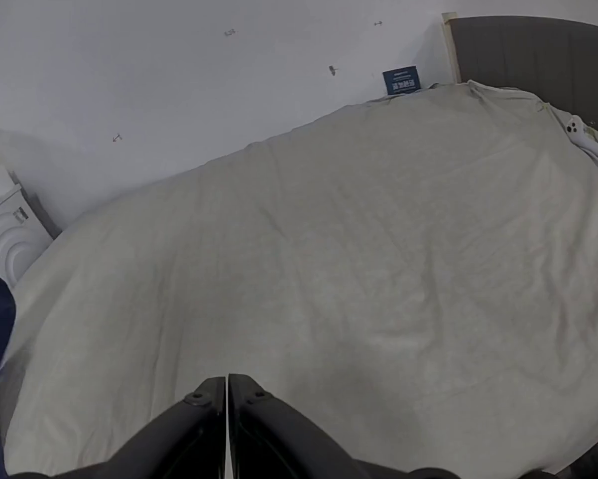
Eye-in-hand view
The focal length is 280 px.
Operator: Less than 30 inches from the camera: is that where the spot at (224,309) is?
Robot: yes
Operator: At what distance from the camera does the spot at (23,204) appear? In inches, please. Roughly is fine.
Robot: 37 inches
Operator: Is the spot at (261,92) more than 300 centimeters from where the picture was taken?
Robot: no
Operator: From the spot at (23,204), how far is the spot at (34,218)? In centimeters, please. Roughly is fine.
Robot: 10 centimeters
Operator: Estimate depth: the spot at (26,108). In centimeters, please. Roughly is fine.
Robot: 83 centimeters
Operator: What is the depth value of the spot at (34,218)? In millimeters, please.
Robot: 986 millimeters
